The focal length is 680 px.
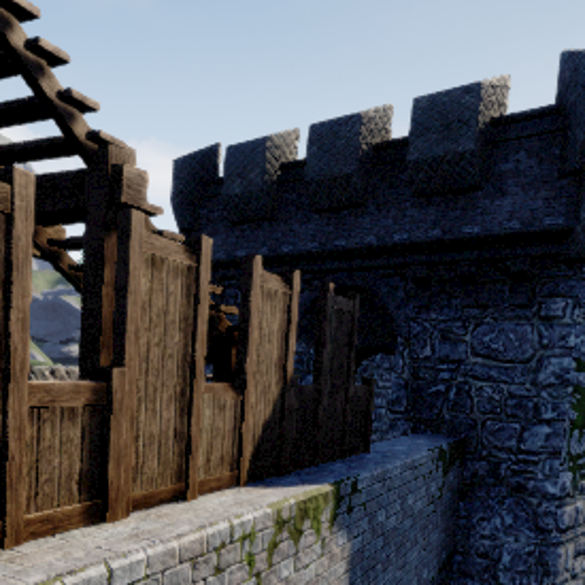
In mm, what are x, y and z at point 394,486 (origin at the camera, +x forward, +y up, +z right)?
(9196, -2651, 1377)

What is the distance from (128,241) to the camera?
484 cm

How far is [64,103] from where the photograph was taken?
5.49m

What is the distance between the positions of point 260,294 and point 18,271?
320cm

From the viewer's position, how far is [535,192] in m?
13.5

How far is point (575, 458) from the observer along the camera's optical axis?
13.2 meters

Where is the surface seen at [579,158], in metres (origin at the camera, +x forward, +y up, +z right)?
(12.68, 2.03, 4.61)

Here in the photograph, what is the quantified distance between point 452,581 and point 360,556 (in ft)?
20.9

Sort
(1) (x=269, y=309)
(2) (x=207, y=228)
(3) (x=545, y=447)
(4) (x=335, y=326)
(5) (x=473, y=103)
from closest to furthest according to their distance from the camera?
(1) (x=269, y=309) < (4) (x=335, y=326) < (3) (x=545, y=447) < (5) (x=473, y=103) < (2) (x=207, y=228)

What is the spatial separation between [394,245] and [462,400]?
3.50 m

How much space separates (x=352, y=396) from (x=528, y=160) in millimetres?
6439

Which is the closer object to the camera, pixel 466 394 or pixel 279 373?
pixel 279 373

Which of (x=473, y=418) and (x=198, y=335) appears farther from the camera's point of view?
(x=473, y=418)

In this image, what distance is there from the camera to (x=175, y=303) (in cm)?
542

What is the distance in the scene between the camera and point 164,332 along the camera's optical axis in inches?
208

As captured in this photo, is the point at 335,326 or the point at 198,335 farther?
the point at 335,326

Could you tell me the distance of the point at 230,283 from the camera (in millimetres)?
18559

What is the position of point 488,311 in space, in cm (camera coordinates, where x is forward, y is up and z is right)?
(1412, -50, 373)

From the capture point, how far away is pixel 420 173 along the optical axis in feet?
47.6

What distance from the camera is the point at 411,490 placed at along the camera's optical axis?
10.1 m

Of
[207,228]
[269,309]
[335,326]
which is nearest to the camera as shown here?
[269,309]

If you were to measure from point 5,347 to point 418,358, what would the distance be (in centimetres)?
1193

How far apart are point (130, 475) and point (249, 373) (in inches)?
78.5
